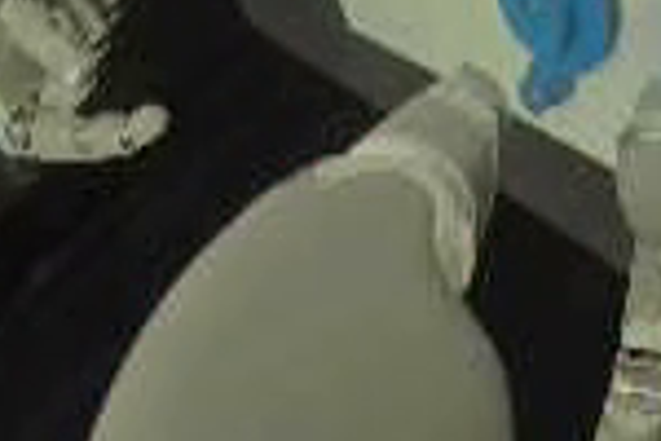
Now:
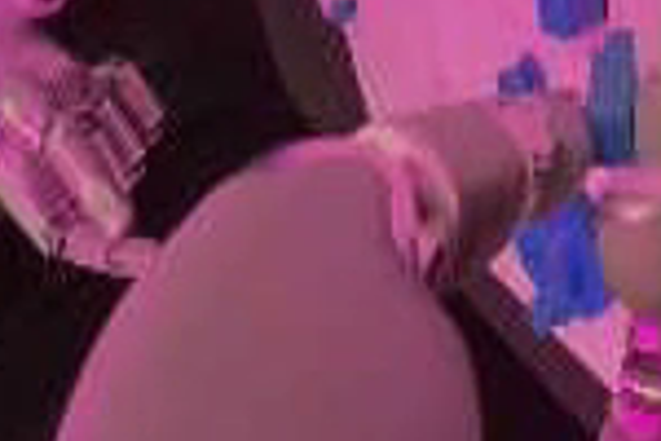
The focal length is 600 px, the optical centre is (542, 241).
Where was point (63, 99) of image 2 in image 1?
out of view
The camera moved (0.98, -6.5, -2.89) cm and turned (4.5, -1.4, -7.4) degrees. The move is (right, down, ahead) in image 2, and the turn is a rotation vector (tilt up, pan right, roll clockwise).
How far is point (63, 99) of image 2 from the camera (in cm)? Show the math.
In image 1: out of view, so can't triangulate
Estimated depth ≈ 29.0 cm
